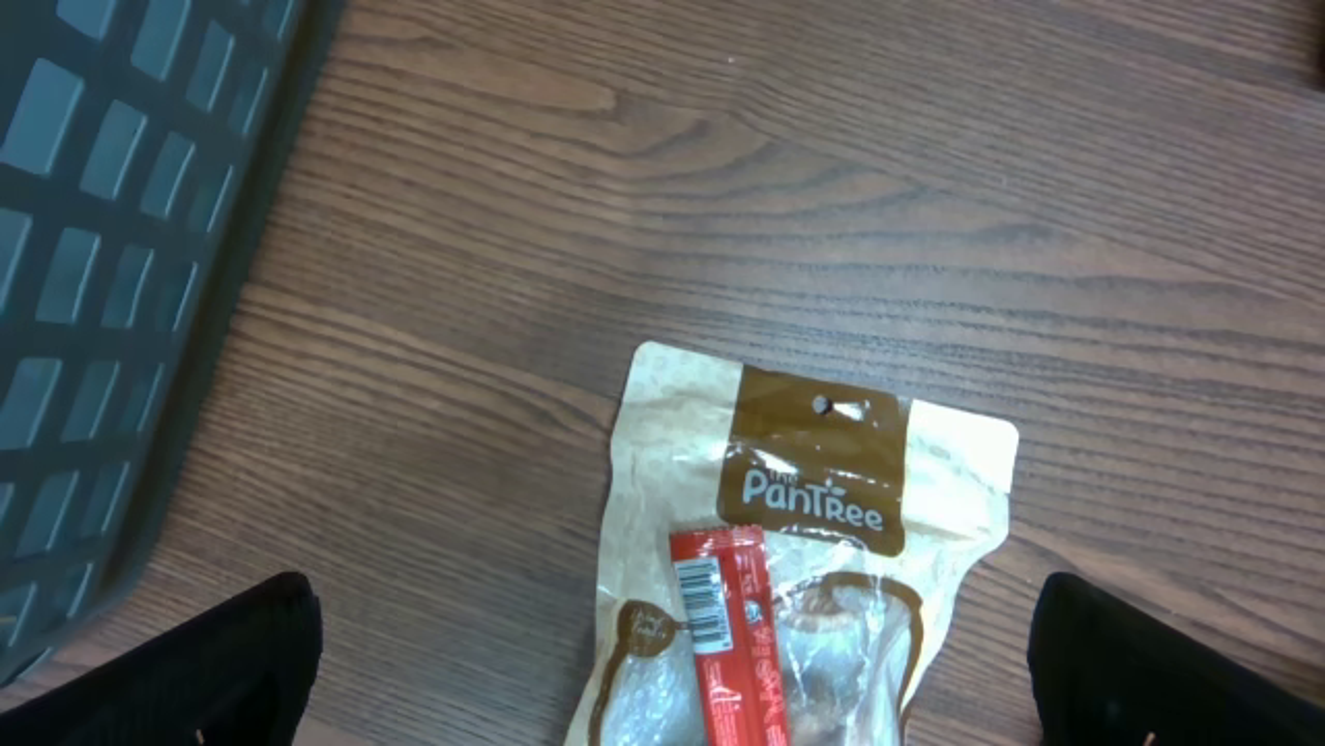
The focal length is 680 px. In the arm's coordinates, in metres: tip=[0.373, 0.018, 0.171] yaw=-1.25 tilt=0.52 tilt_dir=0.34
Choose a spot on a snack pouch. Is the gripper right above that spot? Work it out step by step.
Snack pouch: pixel (866, 473)
Where the gripper would land: (665, 492)
Offset right in the image ≈ 0.077 m
Offset up in the image ≈ 0.007 m
Image right, in the arm's axes = (cos(yaw), sin(yaw)) = (cos(-1.25), sin(-1.25)) = (0.315, -0.949)
Image up, in the arm's axes = (-sin(yaw), cos(yaw)) = (0.949, 0.315)
Move = offset right × image right + offset up × image up = 0.077 × (0.315, -0.949) + 0.007 × (0.949, 0.315) = (0.031, -0.071) m
Goal = tip + move = (0.373, 0.018) + (0.031, -0.071) = (0.404, -0.053) m
Length of the move = √(0.031² + (-0.071)²) = 0.077 m
Lined up (within 0.02 m)? 0.077 ≥ 0.02, so no
